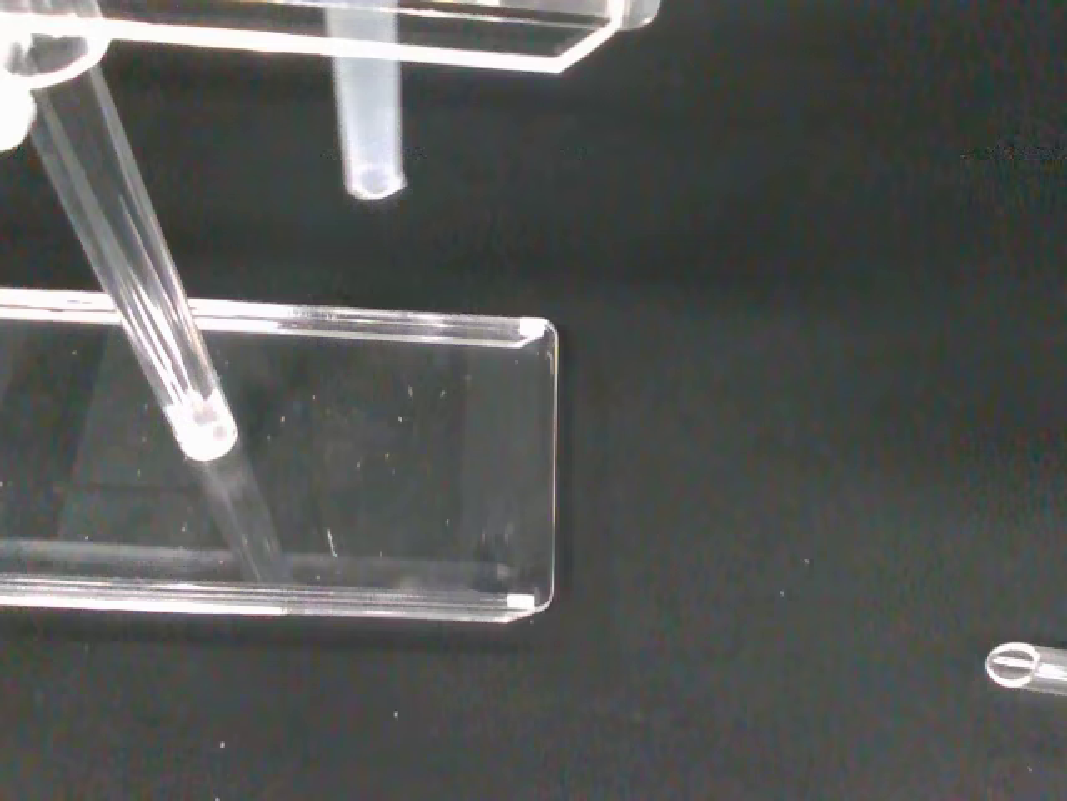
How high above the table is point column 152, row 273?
Its height is 8.4 cm.

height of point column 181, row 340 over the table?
It's 5.9 cm up.

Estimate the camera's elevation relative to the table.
It's 26.2 cm up.

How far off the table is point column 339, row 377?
Its height is 0.0 cm.

